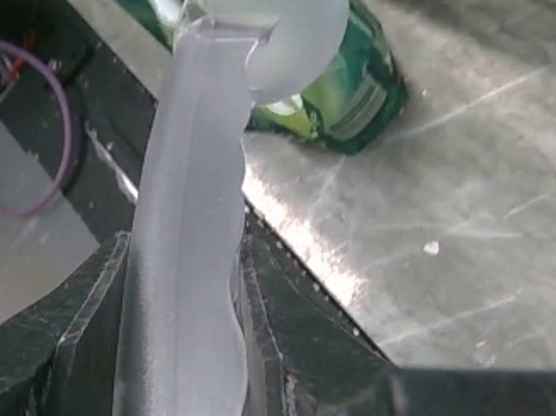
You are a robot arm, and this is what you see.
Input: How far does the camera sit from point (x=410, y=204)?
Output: Approx. 18.6 inches
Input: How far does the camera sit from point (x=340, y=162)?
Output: Approx. 19.5 inches
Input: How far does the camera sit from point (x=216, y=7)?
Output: Approx. 6.5 inches
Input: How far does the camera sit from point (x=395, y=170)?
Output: Approx. 18.9 inches
